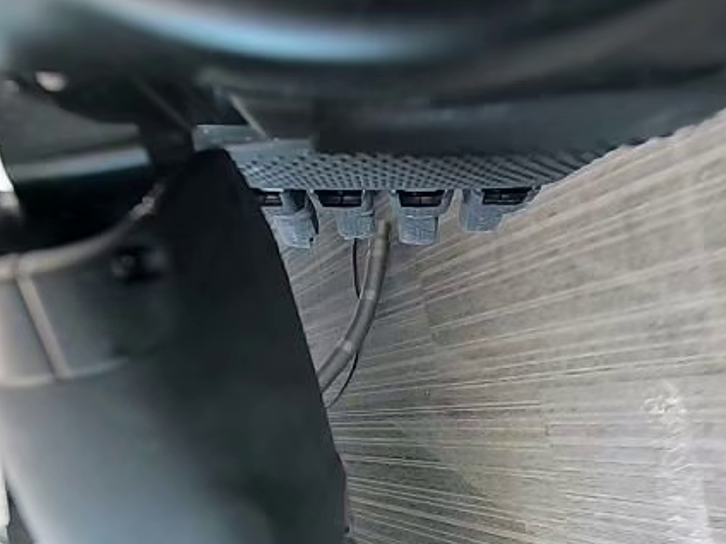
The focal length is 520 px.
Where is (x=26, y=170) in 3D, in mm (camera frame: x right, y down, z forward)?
(-42, -12, 69)

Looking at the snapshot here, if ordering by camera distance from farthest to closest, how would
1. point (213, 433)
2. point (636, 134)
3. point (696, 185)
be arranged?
point (696, 185)
point (636, 134)
point (213, 433)

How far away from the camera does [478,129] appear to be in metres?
0.079

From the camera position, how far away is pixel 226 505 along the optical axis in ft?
0.200

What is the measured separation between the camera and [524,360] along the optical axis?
80.2 cm

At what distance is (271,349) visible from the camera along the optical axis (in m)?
0.070

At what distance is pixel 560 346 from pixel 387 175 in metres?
0.722

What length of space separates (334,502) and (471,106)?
6.1 cm

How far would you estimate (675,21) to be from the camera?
6.5 centimetres

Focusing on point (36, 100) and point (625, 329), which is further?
point (625, 329)

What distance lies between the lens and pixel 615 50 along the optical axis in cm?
6.6

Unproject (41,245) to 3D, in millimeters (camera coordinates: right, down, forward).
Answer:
(-41, -3, 69)

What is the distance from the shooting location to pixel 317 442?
7.4 cm

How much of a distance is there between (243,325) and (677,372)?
2.240 feet

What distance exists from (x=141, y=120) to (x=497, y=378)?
0.850 meters

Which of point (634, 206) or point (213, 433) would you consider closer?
point (213, 433)

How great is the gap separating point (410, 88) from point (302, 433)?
0.158 ft

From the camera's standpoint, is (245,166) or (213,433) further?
(245,166)

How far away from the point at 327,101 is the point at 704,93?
55 mm

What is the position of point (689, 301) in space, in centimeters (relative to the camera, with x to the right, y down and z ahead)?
(38.3, 3.6, 59.9)

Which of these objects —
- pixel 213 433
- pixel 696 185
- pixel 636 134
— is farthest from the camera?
pixel 696 185

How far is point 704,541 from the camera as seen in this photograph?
1.914ft

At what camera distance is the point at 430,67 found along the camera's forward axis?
66 mm
